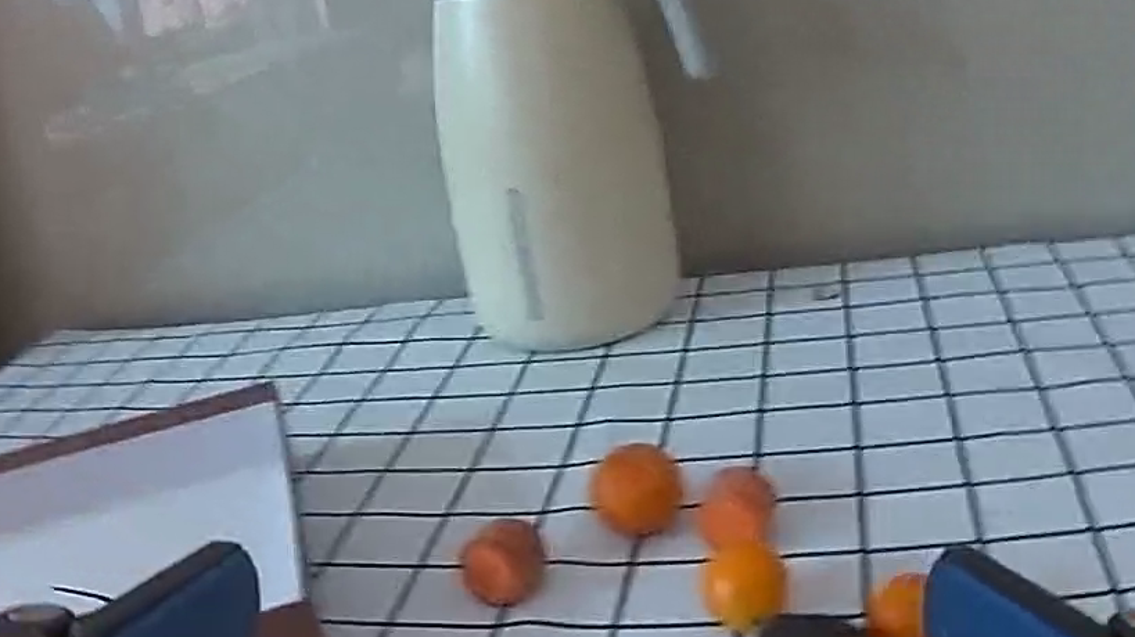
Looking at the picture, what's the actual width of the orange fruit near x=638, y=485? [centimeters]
3.7

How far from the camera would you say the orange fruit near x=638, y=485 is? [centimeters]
41.5

